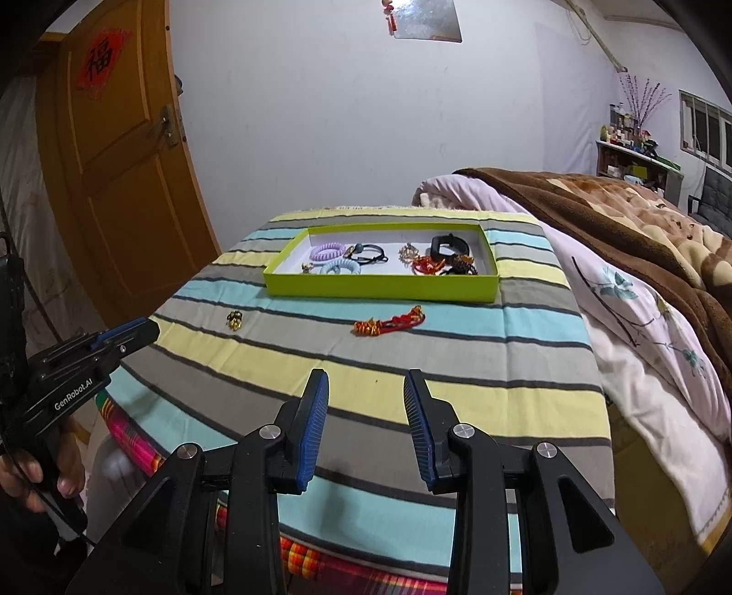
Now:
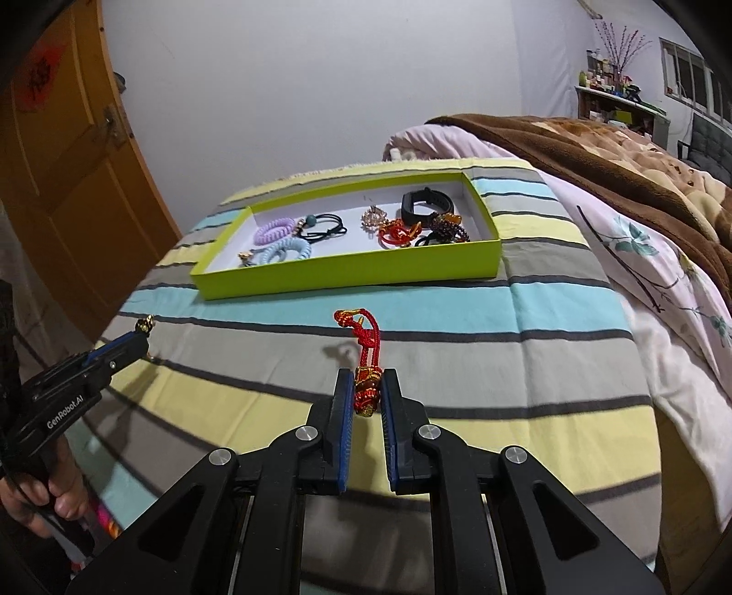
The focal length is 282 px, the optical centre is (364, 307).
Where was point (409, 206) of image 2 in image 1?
[436, 247]
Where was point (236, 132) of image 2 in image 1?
[279, 155]
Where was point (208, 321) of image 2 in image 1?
[274, 311]
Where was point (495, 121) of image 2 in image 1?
[514, 177]
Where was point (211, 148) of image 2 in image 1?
[254, 165]
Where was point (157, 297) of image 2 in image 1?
[218, 288]
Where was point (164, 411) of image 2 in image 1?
[233, 371]
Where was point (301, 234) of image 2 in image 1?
[351, 257]
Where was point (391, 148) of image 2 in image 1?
[422, 193]
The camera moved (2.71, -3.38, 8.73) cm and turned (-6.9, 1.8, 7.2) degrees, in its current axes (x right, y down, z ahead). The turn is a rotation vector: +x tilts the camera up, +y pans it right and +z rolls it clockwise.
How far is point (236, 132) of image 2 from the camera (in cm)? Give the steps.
Same point in image 1: (279, 155)
Lens distortion: too large to triangulate
Depth by eye: about 101.4 cm
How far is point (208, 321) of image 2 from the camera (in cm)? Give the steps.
Same point in image 1: (274, 311)
Lens distortion: too large to triangulate
Depth by eye: about 23.8 cm
